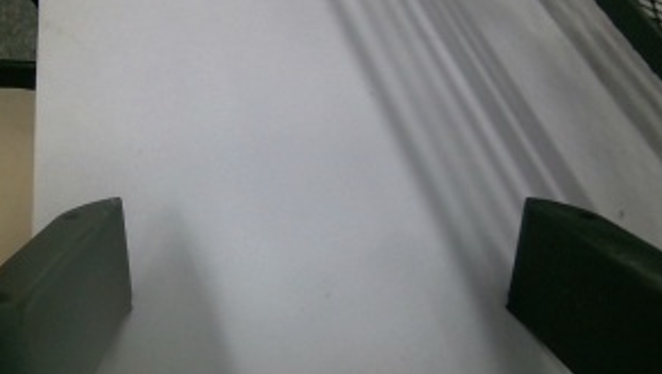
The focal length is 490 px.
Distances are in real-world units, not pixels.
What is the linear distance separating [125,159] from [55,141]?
1.9 cm

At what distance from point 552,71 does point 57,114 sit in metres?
0.131

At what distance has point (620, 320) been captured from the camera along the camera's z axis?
7.2 cm

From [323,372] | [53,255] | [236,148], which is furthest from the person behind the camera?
[236,148]

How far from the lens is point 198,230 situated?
4.21 inches

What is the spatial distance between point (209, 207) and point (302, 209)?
2.1 centimetres

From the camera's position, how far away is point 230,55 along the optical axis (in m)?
0.133

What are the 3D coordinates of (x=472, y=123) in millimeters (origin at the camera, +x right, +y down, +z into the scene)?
(35, -16, 129)

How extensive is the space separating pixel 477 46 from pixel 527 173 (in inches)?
1.63

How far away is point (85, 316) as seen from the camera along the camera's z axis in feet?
0.232

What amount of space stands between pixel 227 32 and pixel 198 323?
0.082 metres

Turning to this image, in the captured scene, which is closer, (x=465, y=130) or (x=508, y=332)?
(x=508, y=332)

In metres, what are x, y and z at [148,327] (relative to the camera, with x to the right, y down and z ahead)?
(-0.037, 0.028, 0.095)

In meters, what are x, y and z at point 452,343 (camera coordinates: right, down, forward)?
(0.024, 0.031, 0.100)

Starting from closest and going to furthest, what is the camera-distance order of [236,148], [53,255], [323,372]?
[53,255]
[323,372]
[236,148]

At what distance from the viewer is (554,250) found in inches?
3.26

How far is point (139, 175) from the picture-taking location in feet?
0.368

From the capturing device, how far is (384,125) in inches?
4.95

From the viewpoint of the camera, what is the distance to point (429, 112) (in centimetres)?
12.9

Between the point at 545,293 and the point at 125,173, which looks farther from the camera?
the point at 125,173

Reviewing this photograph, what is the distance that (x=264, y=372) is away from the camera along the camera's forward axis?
93 millimetres

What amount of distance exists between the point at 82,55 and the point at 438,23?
10.1 centimetres

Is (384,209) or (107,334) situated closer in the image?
(107,334)
